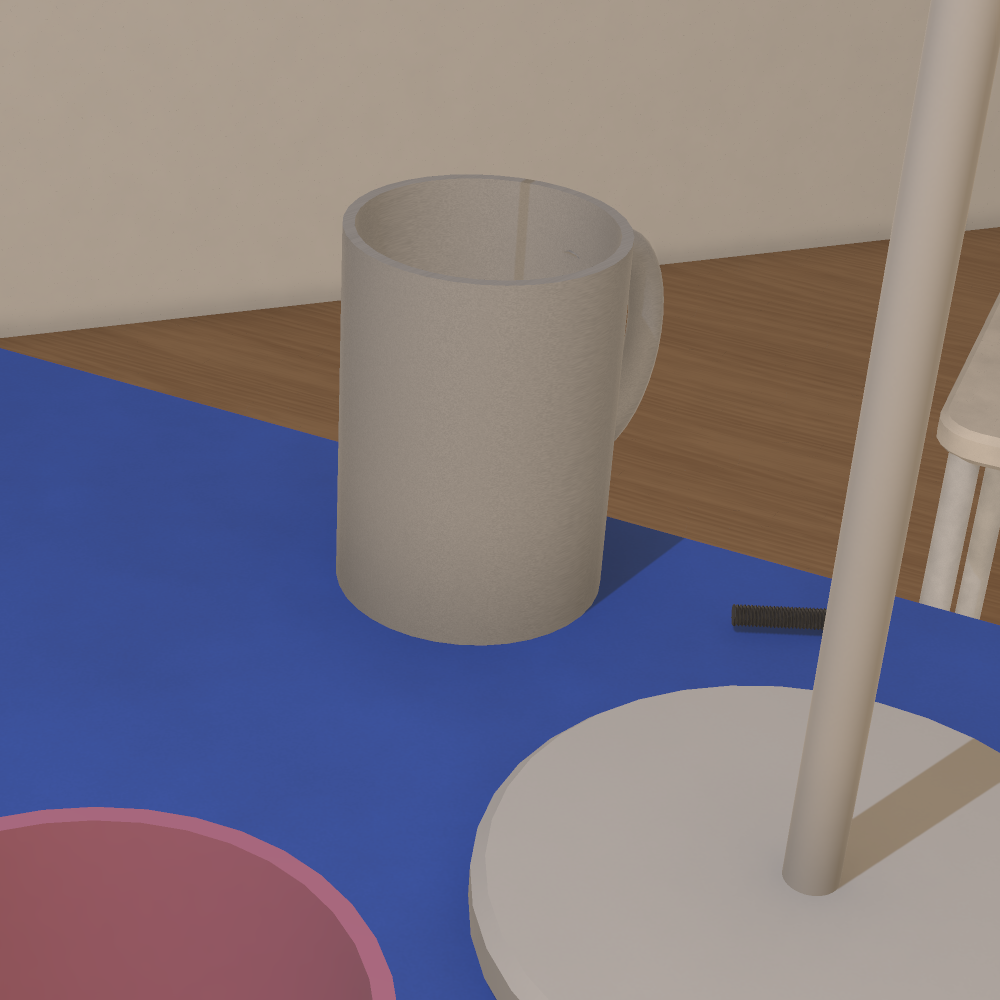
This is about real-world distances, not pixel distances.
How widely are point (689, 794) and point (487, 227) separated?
0.168 meters

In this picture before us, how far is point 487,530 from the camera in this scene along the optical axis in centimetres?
47.8

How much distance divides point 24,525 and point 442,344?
0.488ft

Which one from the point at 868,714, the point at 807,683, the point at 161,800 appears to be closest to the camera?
the point at 868,714

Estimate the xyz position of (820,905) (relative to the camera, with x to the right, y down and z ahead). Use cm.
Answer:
(6.6, 8.3, 39.6)

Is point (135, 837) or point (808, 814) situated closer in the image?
point (135, 837)

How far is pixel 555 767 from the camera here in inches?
16.93

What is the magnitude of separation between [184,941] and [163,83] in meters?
2.470

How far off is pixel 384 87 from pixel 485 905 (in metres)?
2.469

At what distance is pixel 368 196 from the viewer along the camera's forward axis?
1.603 ft

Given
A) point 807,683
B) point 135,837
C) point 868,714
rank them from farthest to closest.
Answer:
point 807,683
point 868,714
point 135,837

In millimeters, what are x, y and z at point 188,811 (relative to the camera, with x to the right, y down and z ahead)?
(-70, 70, 431)

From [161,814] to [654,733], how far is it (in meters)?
0.189

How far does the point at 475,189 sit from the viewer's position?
19.91 inches

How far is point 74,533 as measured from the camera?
53.1cm

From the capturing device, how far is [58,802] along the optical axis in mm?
431

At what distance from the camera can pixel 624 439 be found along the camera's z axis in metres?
2.567

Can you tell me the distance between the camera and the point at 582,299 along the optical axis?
455mm

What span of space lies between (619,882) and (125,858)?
0.148 meters

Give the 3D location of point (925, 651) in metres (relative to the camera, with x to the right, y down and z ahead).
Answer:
(0.112, 0.040, 0.505)

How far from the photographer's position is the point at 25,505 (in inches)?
21.34

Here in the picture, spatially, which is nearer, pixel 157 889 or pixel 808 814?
pixel 157 889
